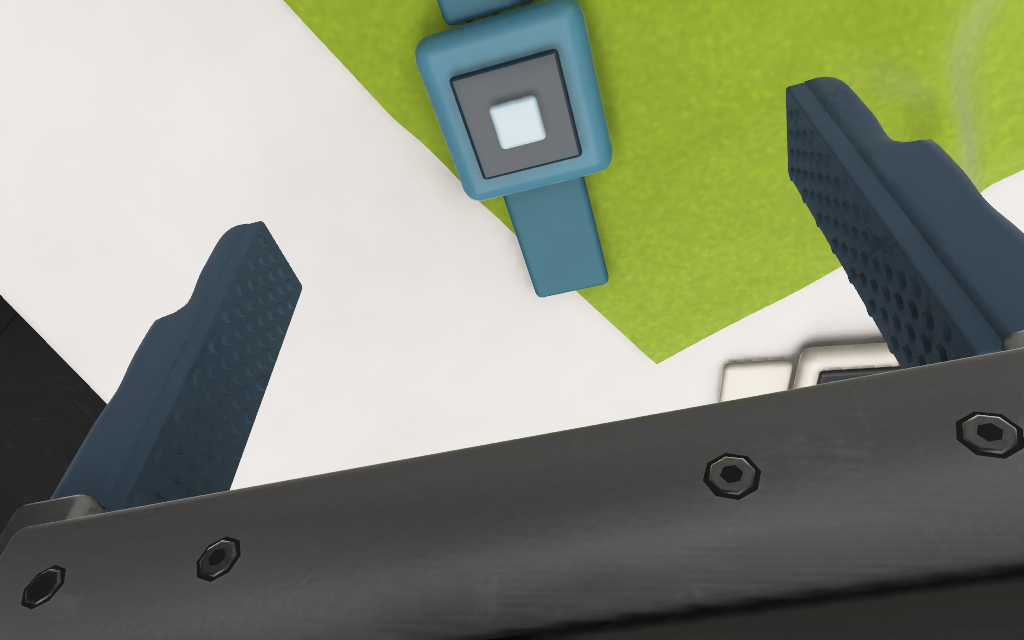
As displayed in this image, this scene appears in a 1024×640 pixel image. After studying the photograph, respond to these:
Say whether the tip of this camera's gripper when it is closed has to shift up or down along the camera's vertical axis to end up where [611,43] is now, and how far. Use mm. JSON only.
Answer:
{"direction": "up", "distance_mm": 55}

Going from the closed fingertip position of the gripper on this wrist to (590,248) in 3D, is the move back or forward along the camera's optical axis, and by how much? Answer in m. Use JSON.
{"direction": "forward", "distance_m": 0.099}

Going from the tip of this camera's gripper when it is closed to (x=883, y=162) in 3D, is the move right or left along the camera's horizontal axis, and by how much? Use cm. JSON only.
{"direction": "right", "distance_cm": 5.5}

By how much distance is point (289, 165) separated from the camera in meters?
0.238

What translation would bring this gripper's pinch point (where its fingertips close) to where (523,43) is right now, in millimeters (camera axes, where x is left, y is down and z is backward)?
(-2, -50, -44)

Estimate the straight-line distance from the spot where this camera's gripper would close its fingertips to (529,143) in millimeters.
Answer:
66

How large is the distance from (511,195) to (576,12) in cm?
6.4

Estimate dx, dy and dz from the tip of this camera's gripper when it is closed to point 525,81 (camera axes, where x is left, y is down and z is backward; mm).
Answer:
(-2, -41, -48)

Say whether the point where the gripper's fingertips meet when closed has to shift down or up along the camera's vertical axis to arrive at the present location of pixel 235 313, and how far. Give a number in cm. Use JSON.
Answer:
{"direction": "down", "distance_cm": 2.5}

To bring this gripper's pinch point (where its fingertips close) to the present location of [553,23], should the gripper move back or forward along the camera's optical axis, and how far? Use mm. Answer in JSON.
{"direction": "forward", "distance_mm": 41}

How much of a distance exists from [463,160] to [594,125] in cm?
4.2

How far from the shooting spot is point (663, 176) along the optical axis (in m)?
0.238

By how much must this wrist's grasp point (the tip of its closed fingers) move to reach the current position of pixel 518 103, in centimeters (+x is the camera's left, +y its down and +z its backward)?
(0.0, -3.5, -5.0)

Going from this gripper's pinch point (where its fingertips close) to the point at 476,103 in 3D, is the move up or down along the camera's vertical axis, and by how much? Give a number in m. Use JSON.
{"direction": "up", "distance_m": 0.036}

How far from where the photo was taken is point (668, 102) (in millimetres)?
221

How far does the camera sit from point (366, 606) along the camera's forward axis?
0.204ft

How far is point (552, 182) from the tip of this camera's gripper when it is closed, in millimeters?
78

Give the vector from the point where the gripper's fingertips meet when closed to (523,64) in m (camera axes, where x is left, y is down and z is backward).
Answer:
(-0.002, -0.045, -0.045)

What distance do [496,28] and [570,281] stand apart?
0.317ft

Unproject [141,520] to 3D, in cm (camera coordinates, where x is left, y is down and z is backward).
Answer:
(4.1, 2.2, -7.8)
